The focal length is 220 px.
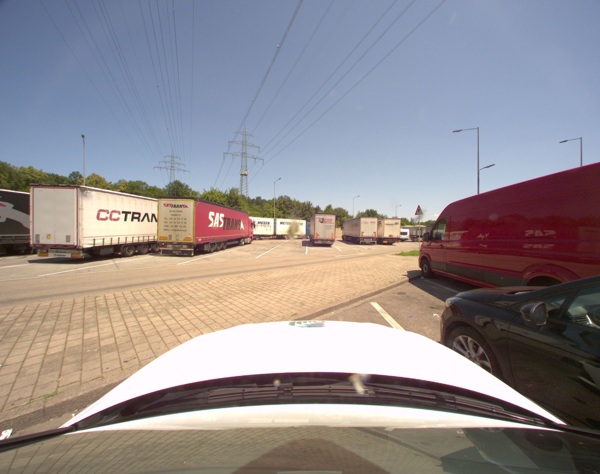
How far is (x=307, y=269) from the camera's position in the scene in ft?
29.3

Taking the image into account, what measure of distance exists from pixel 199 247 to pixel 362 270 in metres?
14.1

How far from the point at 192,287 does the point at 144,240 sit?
12.9 metres

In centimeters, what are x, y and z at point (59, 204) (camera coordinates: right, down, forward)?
(-1245, -155, 1142)

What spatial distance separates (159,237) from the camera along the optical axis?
15103mm

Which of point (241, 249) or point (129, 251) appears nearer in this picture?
point (129, 251)

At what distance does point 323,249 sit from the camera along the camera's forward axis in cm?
2393

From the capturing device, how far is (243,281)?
6.74m

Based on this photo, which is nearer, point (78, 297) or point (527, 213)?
point (527, 213)

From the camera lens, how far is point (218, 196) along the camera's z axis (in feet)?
143

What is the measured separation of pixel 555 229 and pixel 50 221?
18678mm

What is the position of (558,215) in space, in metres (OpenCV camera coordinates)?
(4.03, -0.32, 3.55)

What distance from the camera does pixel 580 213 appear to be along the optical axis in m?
3.25

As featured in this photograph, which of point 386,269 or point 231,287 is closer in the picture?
point 231,287

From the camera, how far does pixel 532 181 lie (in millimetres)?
4086

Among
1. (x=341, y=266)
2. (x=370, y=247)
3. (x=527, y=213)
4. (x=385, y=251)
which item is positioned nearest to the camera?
(x=527, y=213)

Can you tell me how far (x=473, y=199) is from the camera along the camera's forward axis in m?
5.67

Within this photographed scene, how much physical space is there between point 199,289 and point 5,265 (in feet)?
43.0

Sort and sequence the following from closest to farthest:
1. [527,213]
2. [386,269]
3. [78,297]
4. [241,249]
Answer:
1. [527,213]
2. [78,297]
3. [386,269]
4. [241,249]

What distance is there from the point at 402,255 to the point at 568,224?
38.2 feet

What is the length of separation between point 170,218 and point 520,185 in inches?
666

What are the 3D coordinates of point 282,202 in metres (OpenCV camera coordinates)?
(-5.42, -8.11, 56.00)

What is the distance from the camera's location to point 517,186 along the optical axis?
4.37 metres
